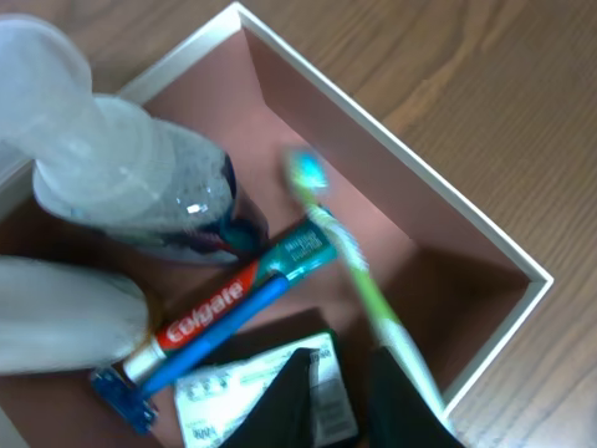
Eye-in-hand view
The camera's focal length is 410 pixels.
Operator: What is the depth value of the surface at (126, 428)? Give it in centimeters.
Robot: 21.7 centimeters.
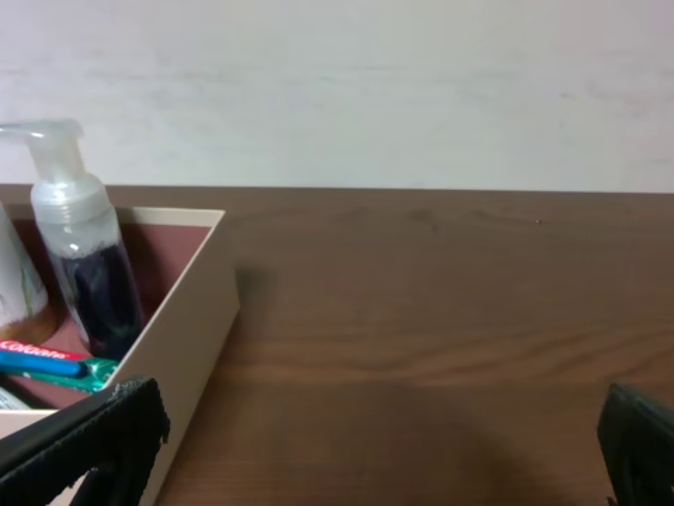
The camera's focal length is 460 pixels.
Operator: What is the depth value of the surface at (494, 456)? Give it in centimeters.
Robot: 26.6 centimeters.
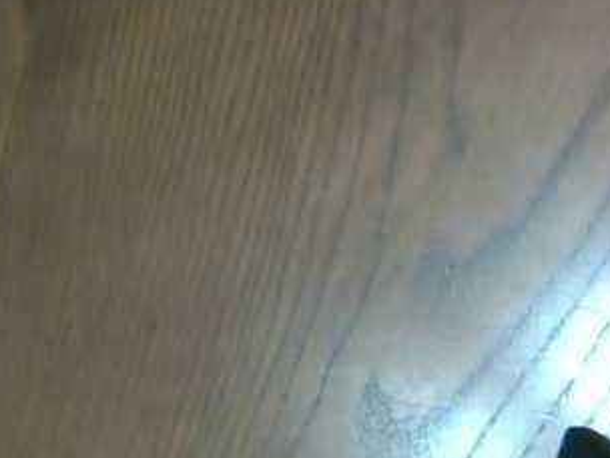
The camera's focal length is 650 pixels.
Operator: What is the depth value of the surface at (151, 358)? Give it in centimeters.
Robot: 28.1 centimeters.
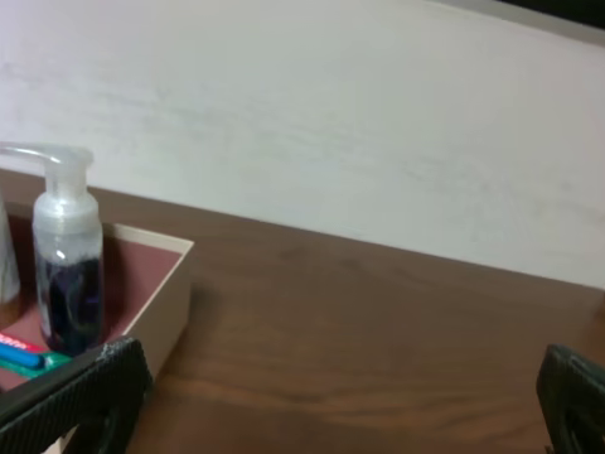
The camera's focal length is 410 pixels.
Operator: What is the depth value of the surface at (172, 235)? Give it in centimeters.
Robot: 55.6 centimeters.
